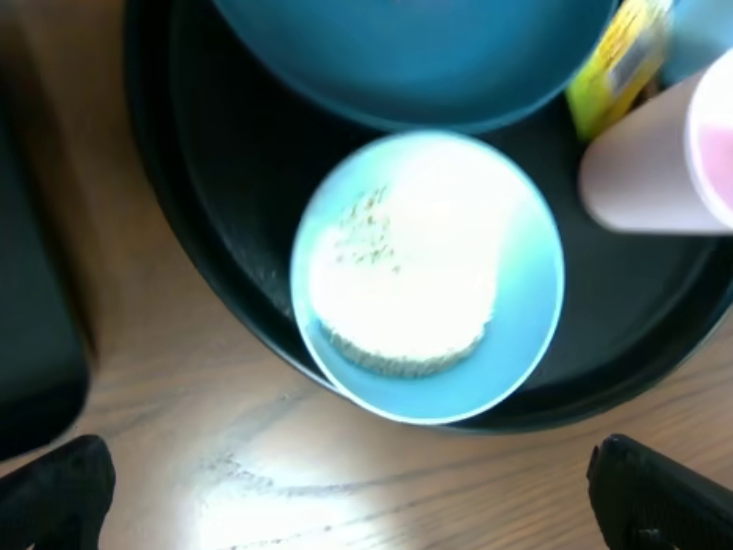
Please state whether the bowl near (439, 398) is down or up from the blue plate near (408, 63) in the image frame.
down
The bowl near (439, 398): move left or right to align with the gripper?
left
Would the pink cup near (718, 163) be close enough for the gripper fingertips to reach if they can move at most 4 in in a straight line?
no
